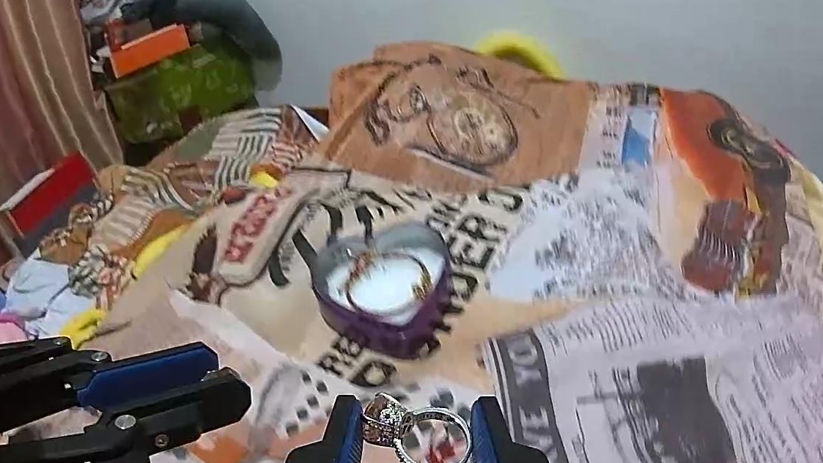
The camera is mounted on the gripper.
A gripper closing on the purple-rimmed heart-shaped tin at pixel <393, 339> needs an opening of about 9.4 centimetres.
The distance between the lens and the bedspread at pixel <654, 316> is 26.5 centimetres.
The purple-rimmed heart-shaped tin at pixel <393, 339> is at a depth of 29.6 centimetres.
